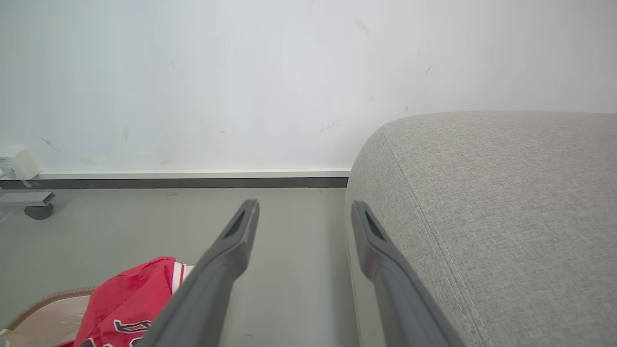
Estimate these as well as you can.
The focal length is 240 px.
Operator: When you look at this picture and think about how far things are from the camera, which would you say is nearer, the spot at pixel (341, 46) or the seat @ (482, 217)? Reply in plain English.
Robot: I'd say the seat @ (482, 217).
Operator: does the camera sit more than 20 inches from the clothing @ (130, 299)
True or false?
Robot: False.
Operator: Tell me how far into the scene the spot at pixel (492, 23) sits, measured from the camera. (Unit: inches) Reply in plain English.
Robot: 17.5 inches.
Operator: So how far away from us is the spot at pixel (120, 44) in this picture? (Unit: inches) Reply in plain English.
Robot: It's 19.2 inches away.
